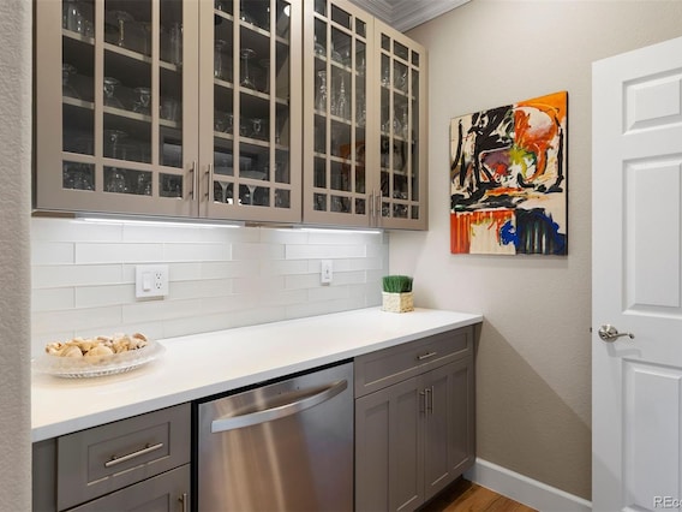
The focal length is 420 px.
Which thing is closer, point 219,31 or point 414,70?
point 219,31

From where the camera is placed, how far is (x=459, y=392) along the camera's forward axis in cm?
215

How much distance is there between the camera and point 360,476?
1616 mm

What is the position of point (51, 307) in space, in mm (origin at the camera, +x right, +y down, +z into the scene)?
(-982, 173, 1438)

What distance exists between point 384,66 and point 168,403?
6.17 ft

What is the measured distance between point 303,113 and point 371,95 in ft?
1.61

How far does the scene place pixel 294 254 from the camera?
7.13 feet

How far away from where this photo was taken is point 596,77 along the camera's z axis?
5.83 feet

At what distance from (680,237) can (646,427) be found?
29.8 inches

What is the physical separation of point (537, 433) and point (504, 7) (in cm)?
215

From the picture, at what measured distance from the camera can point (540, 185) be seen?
2.00m

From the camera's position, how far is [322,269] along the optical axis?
2.30 metres

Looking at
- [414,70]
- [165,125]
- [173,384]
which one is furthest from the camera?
[414,70]

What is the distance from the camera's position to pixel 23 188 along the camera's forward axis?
14.0 inches

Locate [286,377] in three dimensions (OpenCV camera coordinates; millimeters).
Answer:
(-179, 401, 1384)

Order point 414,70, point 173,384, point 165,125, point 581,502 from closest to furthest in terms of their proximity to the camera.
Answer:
point 173,384 < point 165,125 < point 581,502 < point 414,70

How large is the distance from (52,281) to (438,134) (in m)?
1.99

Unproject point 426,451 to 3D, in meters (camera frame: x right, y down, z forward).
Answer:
(0.39, 0.89, 1.92)

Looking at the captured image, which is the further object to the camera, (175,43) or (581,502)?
(581,502)

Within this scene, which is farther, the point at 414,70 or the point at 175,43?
the point at 414,70

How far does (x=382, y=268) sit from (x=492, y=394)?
96cm

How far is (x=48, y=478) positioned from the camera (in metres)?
0.93

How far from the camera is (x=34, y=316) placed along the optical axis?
1.42 metres
